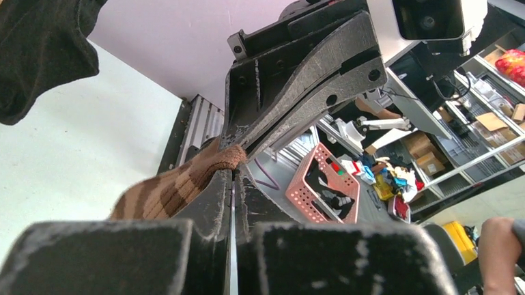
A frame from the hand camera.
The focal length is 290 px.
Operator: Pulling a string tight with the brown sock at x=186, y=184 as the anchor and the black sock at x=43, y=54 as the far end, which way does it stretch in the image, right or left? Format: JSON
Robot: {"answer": "left"}
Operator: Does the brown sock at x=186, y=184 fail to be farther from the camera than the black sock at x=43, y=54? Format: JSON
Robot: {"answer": "yes"}
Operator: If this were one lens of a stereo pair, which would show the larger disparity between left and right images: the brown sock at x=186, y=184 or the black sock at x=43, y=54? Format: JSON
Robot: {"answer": "the brown sock"}
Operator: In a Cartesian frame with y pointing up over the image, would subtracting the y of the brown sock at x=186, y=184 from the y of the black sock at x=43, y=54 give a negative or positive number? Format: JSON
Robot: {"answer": "positive"}
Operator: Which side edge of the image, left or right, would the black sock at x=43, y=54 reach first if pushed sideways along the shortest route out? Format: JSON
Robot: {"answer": "left"}
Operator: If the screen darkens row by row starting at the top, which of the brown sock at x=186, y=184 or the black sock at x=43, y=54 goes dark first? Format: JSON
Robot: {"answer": "the black sock"}
